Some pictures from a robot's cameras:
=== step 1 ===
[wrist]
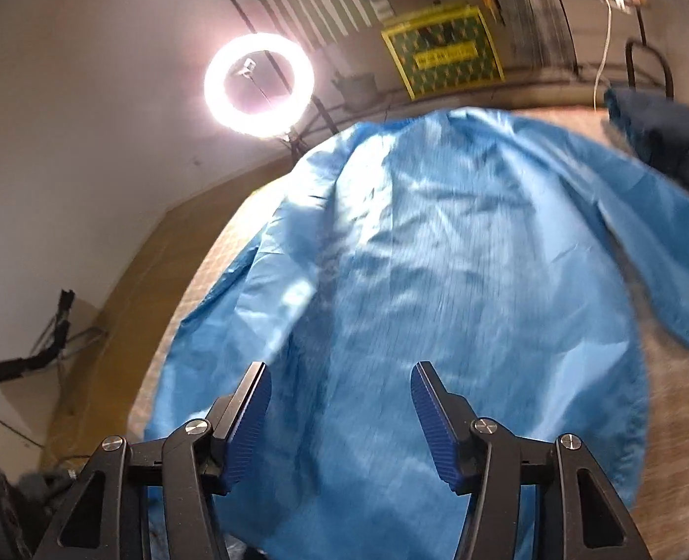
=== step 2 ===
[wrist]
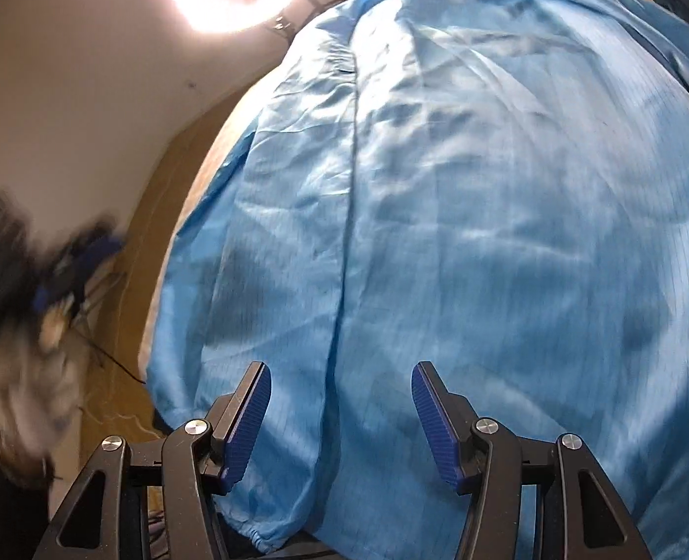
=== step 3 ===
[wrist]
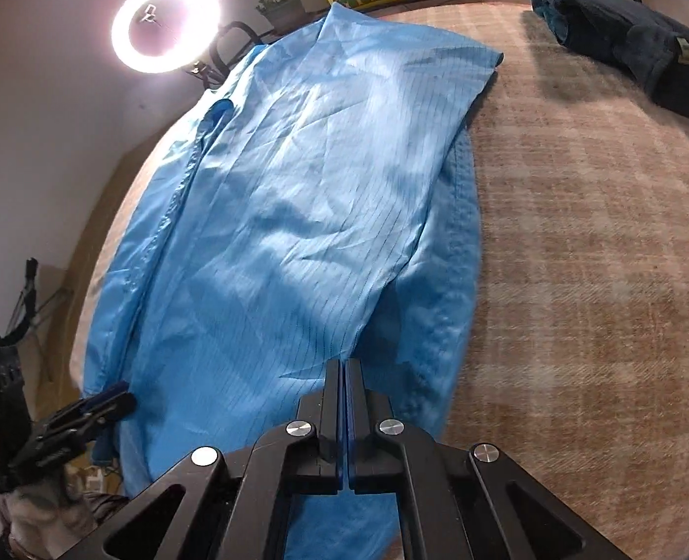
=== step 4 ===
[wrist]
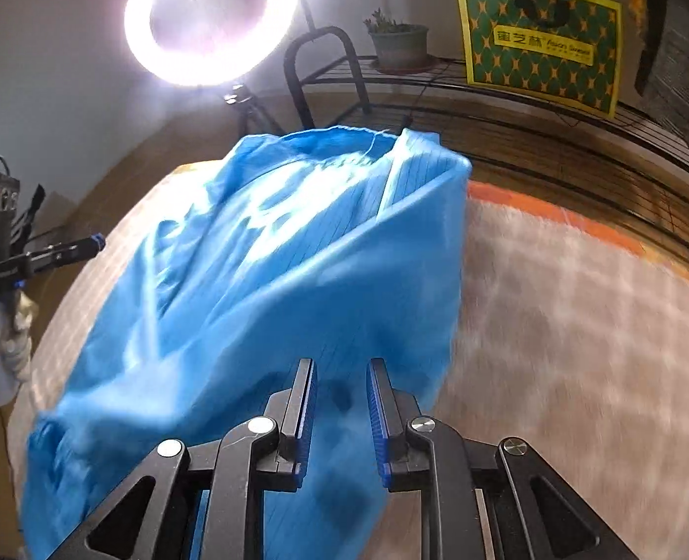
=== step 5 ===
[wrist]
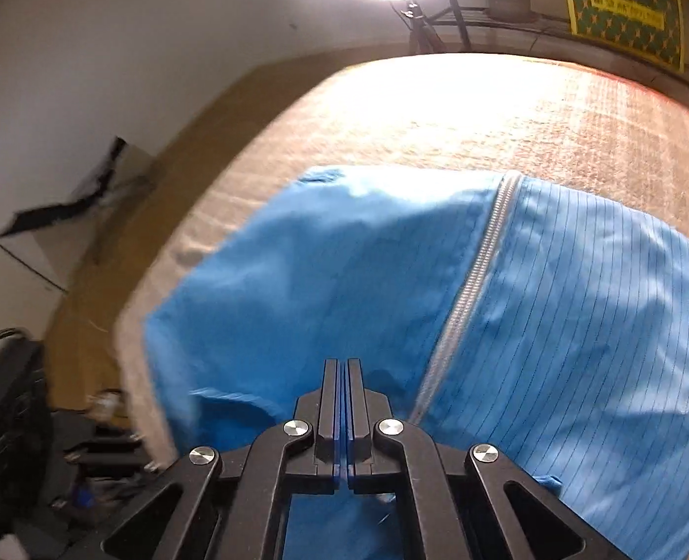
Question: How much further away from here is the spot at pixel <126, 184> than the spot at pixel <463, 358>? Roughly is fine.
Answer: 152 centimetres

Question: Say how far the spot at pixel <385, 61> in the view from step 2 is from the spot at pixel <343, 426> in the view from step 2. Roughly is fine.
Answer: 32 centimetres

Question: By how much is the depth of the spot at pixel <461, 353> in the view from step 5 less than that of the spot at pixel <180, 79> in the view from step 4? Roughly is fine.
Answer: 20 centimetres

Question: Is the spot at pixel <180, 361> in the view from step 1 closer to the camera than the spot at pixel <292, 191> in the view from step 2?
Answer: no

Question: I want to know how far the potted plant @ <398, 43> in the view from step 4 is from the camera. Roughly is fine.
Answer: 59 centimetres

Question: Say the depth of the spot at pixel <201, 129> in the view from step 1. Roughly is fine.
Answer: 160 centimetres

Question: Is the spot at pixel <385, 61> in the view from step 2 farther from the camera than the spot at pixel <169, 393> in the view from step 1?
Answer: no

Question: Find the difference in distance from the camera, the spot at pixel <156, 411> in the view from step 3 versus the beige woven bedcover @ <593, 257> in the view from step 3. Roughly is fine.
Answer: 8 centimetres

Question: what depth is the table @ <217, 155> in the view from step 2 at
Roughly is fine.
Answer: 48 centimetres

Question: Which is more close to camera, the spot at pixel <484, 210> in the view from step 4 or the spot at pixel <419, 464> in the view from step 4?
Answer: the spot at pixel <419, 464> in the view from step 4

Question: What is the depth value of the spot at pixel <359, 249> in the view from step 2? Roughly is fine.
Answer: 20 centimetres

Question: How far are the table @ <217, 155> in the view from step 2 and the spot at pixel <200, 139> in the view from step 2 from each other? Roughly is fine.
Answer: 138 centimetres

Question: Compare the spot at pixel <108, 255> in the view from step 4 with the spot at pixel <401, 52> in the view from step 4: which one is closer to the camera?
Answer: the spot at pixel <108, 255> in the view from step 4

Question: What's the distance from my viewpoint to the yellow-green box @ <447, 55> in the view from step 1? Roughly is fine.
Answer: 69 centimetres

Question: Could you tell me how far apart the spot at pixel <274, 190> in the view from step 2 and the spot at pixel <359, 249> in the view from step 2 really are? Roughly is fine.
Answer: 11 centimetres

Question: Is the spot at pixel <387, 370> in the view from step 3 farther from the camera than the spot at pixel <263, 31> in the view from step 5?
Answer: no

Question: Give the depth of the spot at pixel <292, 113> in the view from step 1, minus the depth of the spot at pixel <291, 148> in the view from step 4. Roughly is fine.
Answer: 39 centimetres

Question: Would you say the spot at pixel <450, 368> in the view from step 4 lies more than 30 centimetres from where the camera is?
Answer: no

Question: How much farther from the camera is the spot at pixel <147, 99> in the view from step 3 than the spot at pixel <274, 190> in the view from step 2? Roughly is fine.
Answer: 114 centimetres

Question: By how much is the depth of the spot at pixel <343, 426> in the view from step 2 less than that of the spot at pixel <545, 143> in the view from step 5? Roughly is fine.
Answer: 4 centimetres

